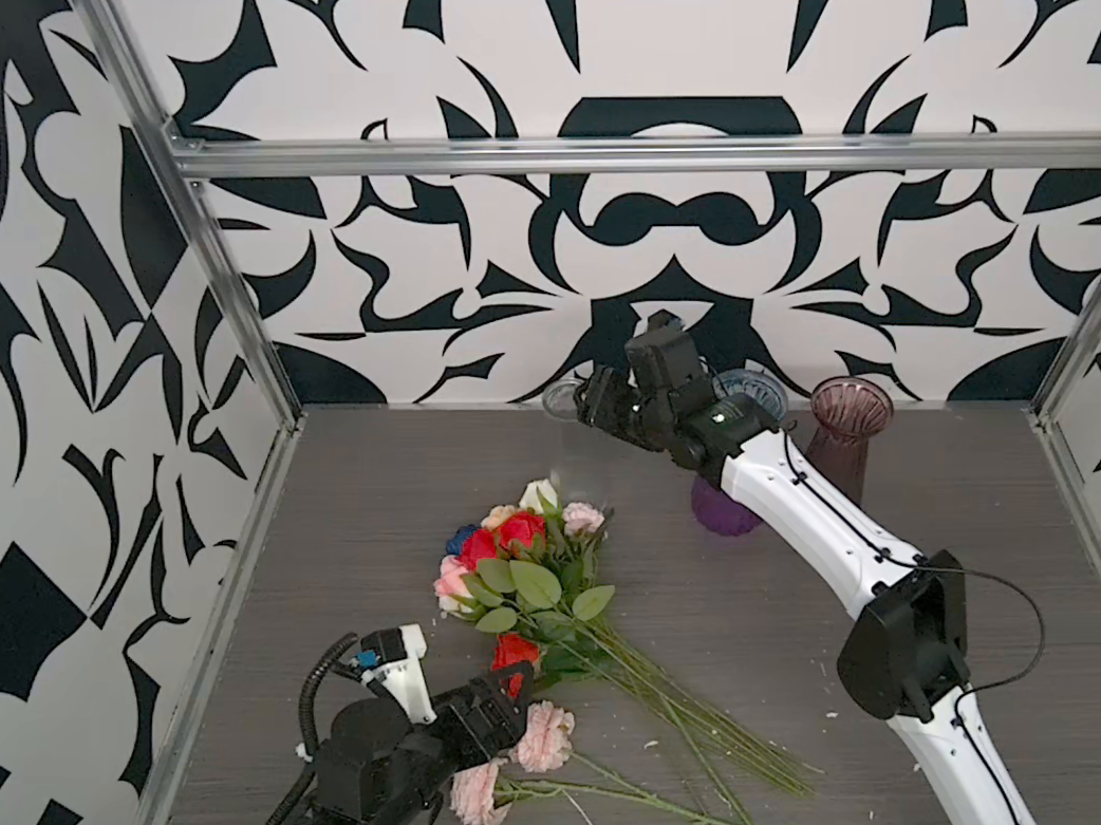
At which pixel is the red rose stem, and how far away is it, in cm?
(511, 650), 92.8 cm
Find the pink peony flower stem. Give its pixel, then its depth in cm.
(544, 758), 86.3 cm
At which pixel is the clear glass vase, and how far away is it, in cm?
(558, 401), 93.4 cm
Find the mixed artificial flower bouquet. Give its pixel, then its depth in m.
(607, 719), 0.918 m
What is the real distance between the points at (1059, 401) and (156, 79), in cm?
129.8
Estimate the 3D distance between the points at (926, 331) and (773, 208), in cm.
32.1
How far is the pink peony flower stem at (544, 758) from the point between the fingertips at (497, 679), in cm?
12.5
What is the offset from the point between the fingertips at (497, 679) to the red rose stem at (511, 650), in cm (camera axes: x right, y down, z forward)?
-0.5, -0.4, 12.8
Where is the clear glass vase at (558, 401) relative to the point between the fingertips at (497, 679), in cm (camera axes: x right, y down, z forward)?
4.8, -29.2, 13.4
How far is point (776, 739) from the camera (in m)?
0.91
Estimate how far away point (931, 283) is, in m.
1.13
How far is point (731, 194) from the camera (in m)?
1.03
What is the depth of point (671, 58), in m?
0.89
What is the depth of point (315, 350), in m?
1.20
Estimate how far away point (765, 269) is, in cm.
111.1
